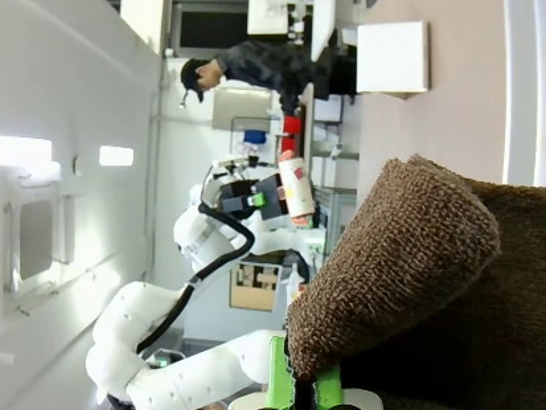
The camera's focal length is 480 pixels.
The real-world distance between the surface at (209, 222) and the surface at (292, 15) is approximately 446 centimetres.
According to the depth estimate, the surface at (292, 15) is 503 centimetres from the camera.
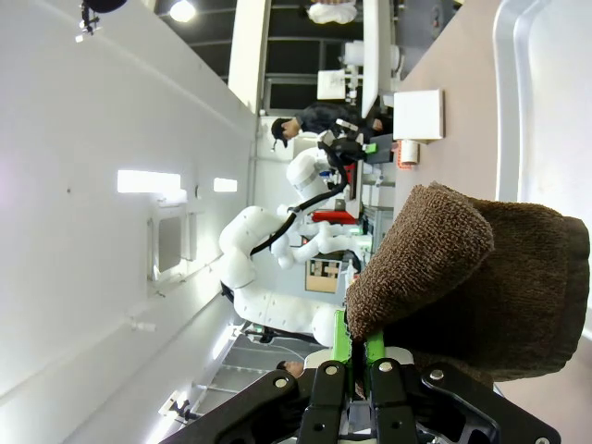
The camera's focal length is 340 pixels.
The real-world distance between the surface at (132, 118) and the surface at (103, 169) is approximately 57 centimetres.
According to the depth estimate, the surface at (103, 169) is 212 centimetres from the camera.
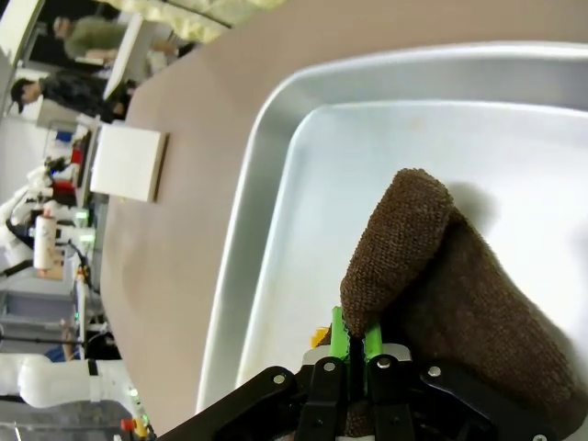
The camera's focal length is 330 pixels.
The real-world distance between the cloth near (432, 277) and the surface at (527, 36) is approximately 12 centimetres.
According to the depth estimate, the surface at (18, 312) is 393 centimetres from the camera.
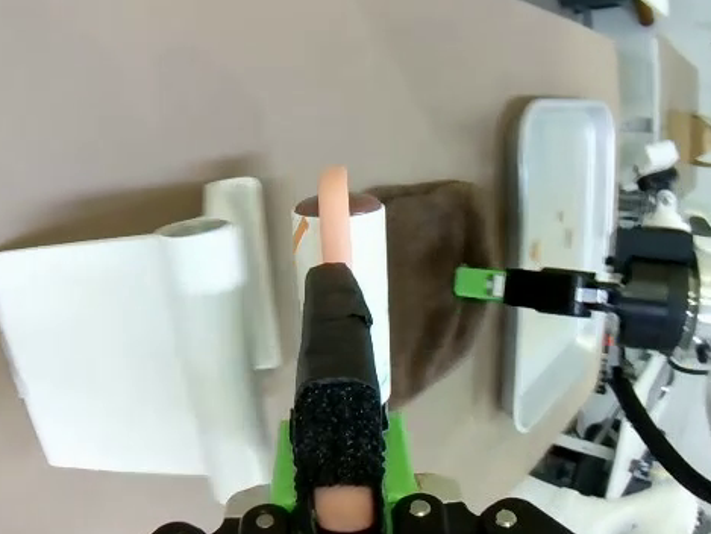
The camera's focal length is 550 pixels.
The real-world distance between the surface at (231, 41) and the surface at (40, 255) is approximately 15 centimetres.
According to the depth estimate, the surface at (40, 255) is 18 centimetres from the camera.
